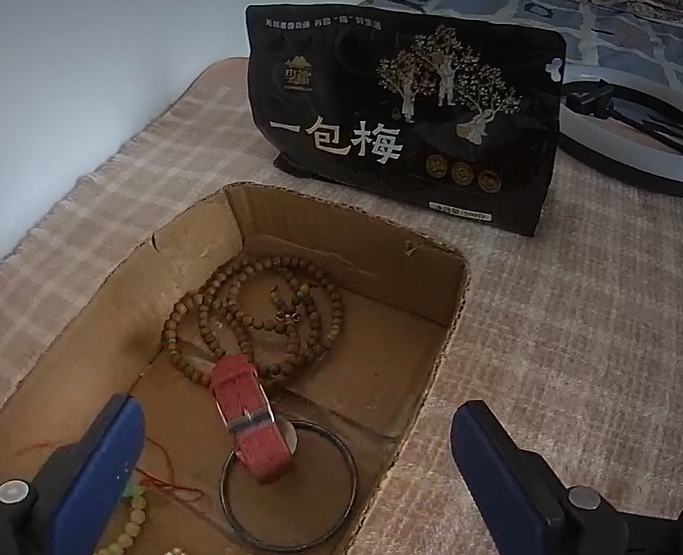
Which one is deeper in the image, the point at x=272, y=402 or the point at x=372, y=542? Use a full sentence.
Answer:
In terms of distance to the camera, between the point at x=372, y=542 and the point at x=272, y=402 the larger belongs to the point at x=272, y=402.
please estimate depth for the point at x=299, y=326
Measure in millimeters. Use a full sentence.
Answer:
The depth of the point at x=299, y=326 is 272 millimetres.
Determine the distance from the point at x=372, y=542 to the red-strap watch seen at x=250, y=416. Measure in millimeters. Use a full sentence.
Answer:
In the real scene, the point at x=372, y=542 and the red-strap watch seen at x=250, y=416 are separated by 88 millimetres, point to point.
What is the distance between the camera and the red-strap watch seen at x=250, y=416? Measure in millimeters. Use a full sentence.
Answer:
The red-strap watch seen at x=250, y=416 is at a depth of 180 millimetres.
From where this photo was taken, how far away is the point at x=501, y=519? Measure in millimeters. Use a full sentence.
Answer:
From the viewpoint of this photo, the point at x=501, y=519 is 82 millimetres away.
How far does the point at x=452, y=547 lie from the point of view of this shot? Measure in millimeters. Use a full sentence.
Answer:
The distance from the camera to the point at x=452, y=547 is 187 millimetres.
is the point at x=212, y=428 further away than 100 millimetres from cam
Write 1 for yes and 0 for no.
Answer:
1
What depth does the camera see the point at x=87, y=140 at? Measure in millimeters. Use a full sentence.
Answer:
The distance between the lens and the point at x=87, y=140 is 426 millimetres.
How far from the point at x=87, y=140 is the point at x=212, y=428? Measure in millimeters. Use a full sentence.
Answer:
A straight line from the point at x=212, y=428 to the point at x=87, y=140 would be 361 millimetres long.
